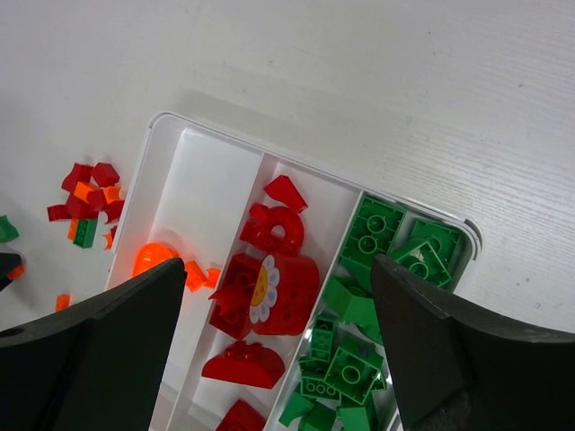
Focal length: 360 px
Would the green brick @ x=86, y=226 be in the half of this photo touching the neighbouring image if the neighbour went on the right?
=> no
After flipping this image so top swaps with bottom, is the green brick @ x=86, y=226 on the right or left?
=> left
